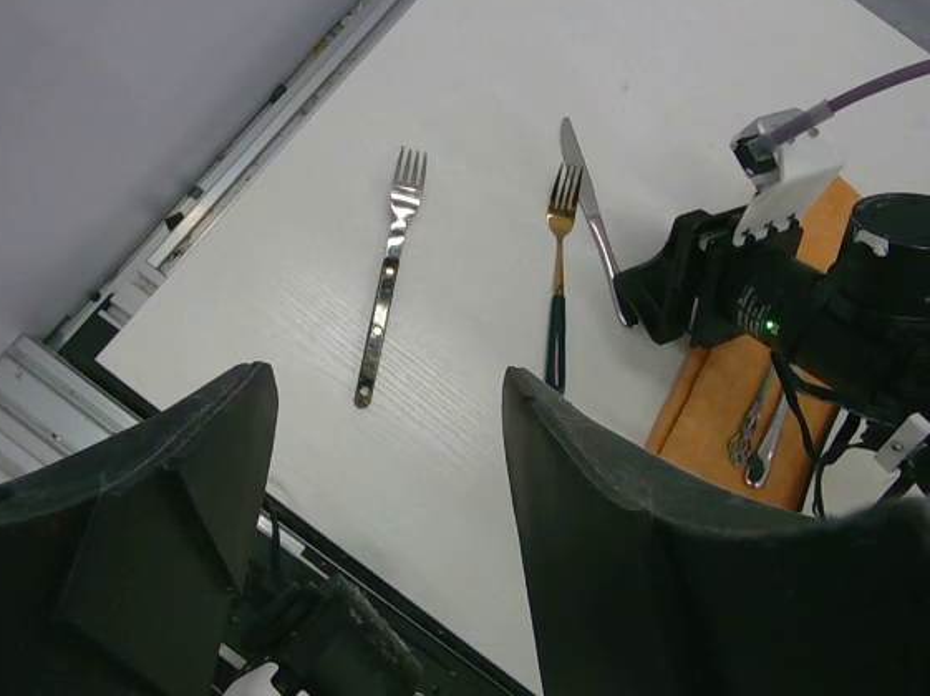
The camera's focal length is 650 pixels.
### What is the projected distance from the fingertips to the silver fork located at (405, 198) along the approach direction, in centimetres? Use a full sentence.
The approach depth from the fingertips to the silver fork located at (405, 198) is about 30.9 centimetres.

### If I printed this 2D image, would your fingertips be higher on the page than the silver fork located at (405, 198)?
No.

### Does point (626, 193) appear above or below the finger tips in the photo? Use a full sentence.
Point (626, 193) appears above the finger tips in the photo.

